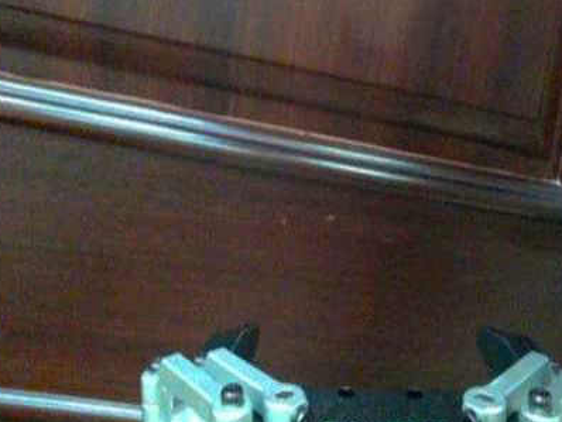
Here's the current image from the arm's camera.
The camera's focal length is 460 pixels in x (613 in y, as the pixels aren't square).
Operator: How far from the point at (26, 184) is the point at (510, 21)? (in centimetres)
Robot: 27.4
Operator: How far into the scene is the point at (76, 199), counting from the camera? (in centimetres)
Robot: 26.7
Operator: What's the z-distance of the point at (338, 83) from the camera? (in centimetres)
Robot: 25.1
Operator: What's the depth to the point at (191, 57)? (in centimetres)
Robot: 25.3
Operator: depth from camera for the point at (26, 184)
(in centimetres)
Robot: 26.7
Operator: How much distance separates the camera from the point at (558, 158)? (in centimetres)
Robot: 25.1
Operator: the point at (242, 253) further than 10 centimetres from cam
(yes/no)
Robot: Yes
